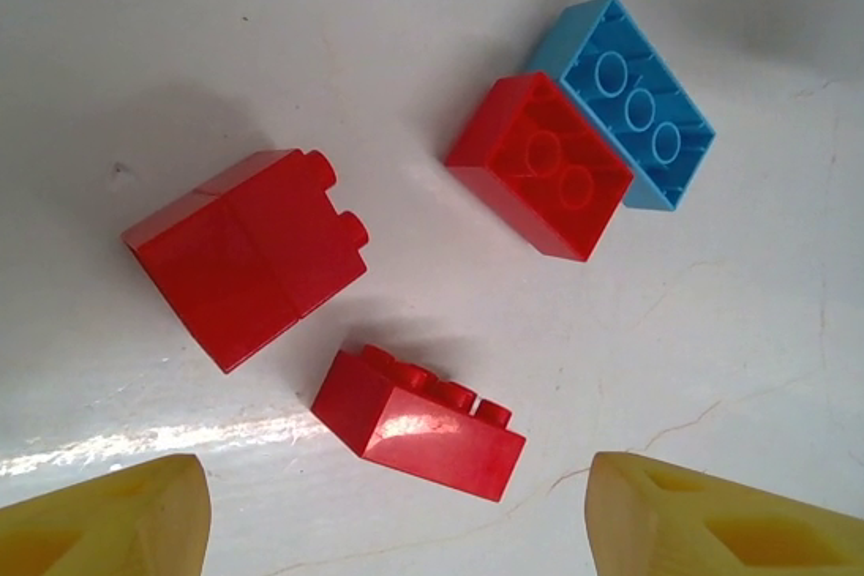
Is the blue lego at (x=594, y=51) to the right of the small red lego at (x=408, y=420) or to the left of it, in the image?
right
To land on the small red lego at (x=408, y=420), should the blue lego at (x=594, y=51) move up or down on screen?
down
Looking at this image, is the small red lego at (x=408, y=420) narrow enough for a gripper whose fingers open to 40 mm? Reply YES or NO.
YES
